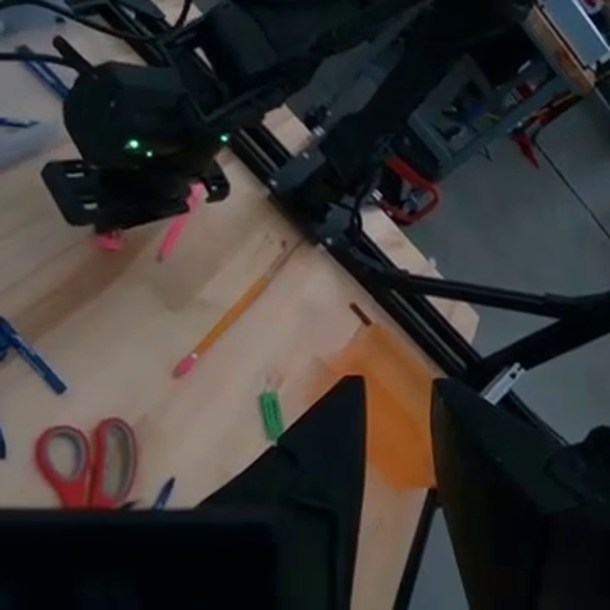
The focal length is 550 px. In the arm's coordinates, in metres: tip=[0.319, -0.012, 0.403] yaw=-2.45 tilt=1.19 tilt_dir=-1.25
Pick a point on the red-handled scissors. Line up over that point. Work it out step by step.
Red-handled scissors: at (90, 483)
Going straight down, the gripper lands: left of the picture
Gap right in the picture ≈ 0.057 m
Gap up in the picture ≈ 0.121 m
Picture right, in the arm's axes = (cos(yaw), sin(yaw)) = (cos(-2.45), sin(-2.45)) = (-0.770, -0.638)
Picture up, in the arm's axes = (-sin(yaw), cos(yaw)) = (0.638, -0.770)
Move = gap right × picture right + gap up × picture up = 0.057 × (-0.770, -0.638) + 0.121 × (0.638, -0.770) = (0.033, -0.130) m
Goal = tip + move = (0.319, -0.012) + (0.033, -0.130) = (0.352, -0.142) m
Length of the move = √(0.033² + (-0.130)²) = 0.134 m
Lined up already (within 0.02 m)? 0.134 ≥ 0.02, so no
